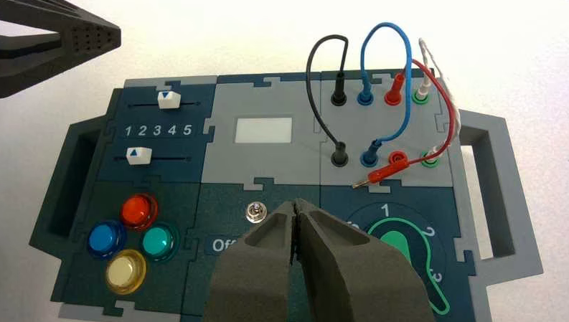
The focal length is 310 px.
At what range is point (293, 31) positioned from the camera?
41.4cm

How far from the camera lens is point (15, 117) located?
418mm

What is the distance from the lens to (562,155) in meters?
0.31

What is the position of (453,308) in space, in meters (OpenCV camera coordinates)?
(0.109, 0.095, 0.200)

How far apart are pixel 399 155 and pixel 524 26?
292mm

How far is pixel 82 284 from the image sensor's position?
9.31 inches

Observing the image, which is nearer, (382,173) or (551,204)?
(382,173)

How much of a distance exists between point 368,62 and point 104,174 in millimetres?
319

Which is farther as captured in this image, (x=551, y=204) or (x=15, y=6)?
(x=551, y=204)

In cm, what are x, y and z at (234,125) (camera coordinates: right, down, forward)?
(-4.4, -3.2, 27.1)

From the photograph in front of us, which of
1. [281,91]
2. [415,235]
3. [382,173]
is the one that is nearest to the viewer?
[415,235]

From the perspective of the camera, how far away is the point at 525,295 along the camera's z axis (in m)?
0.27

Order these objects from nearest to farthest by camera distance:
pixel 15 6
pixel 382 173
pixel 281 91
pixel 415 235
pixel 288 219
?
pixel 288 219 → pixel 15 6 → pixel 415 235 → pixel 382 173 → pixel 281 91

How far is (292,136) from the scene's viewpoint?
259 mm

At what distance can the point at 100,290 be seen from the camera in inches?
9.16

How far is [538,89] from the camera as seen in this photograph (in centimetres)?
34.3

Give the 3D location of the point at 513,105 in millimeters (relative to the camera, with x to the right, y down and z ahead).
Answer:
(252, -61, 339)

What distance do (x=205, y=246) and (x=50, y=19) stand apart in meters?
0.17

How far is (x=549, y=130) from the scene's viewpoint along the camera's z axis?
324mm

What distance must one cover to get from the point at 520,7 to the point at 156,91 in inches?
17.74

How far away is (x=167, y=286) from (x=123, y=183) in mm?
97

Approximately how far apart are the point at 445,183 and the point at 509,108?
0.18 metres

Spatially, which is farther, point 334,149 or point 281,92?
point 281,92
